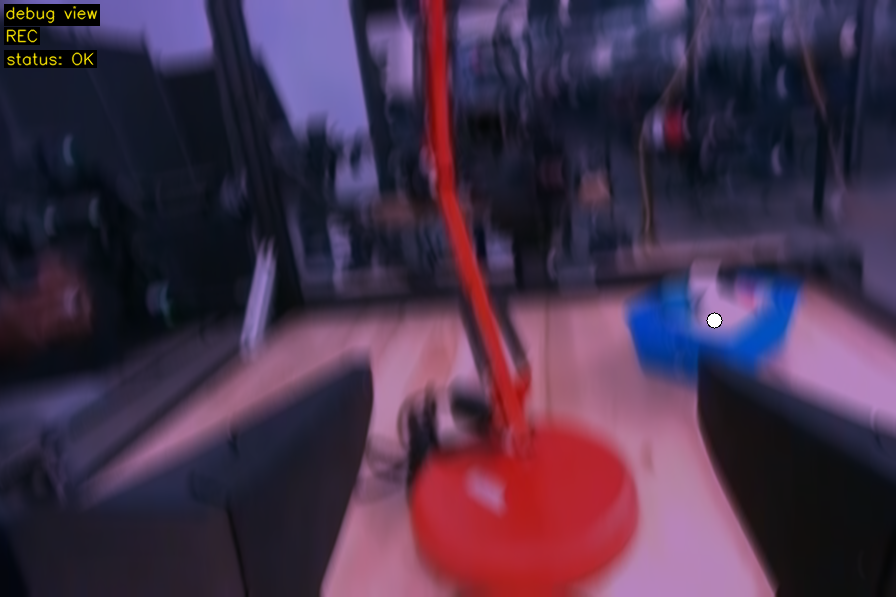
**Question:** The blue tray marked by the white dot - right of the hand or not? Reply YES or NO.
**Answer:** YES

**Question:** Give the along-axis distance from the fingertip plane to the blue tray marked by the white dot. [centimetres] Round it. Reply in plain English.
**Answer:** About 35 centimeters, forward only.

